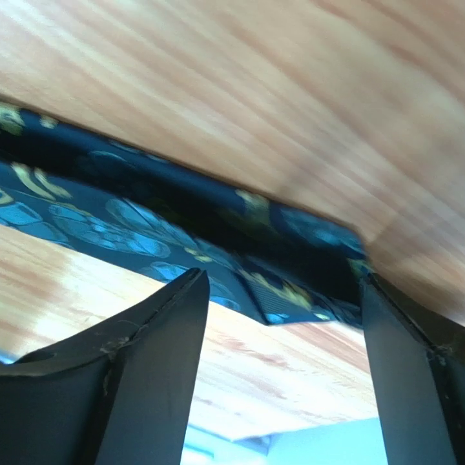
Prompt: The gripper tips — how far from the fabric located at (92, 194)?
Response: 7.4 centimeters.

